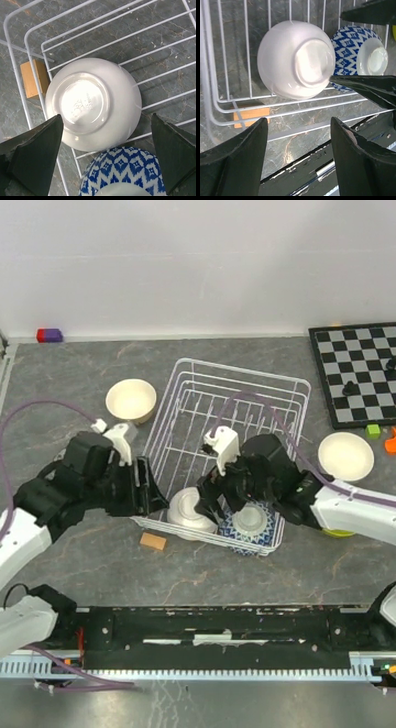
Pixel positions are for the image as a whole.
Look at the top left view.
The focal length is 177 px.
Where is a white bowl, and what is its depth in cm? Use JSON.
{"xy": [93, 108], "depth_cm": 16.4}
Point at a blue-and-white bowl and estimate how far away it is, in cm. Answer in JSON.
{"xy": [124, 173], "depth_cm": 16.5}
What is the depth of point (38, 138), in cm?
9.5
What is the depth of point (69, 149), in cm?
24.6
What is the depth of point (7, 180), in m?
0.067
